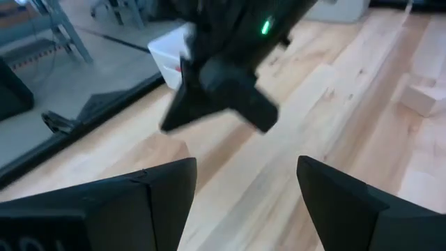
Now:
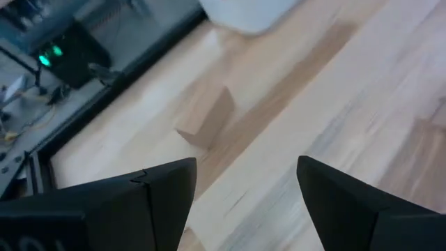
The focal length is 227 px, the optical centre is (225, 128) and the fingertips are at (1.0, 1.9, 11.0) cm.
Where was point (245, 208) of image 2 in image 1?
[202, 236]
